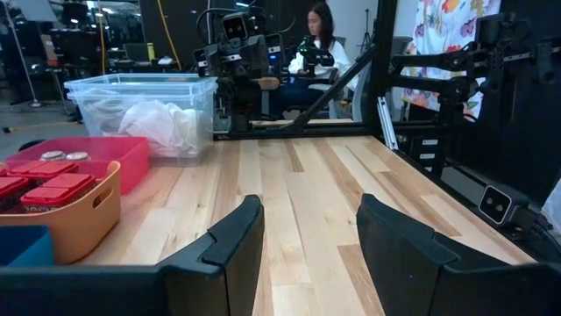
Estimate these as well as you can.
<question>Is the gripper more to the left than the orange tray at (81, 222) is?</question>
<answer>no</answer>
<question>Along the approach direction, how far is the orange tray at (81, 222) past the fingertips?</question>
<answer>roughly 18.3 cm</answer>
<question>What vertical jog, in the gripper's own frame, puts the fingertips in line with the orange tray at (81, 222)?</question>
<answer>12.2 cm down</answer>
